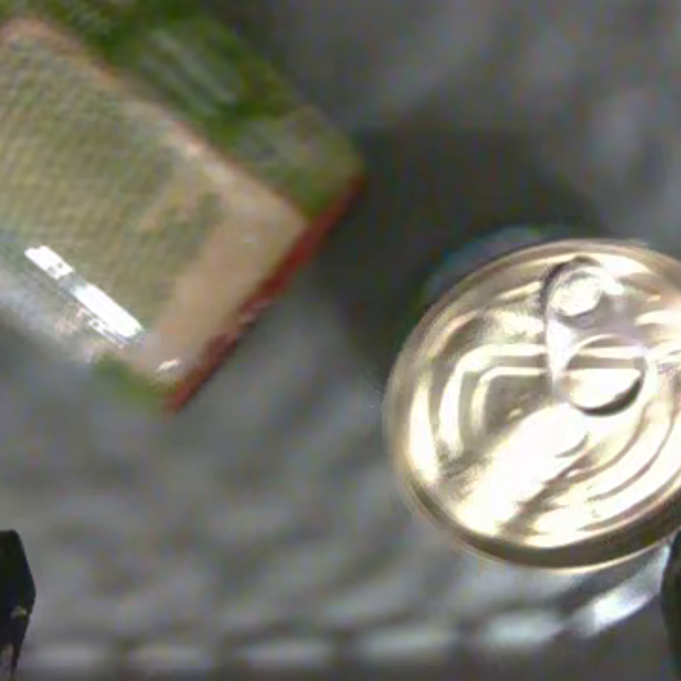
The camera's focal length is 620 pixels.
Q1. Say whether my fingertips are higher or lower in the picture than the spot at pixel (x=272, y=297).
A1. lower

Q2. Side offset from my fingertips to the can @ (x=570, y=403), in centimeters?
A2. right by 4.4

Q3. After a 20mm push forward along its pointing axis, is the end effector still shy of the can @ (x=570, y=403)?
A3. yes

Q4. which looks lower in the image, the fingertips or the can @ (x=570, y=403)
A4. the fingertips

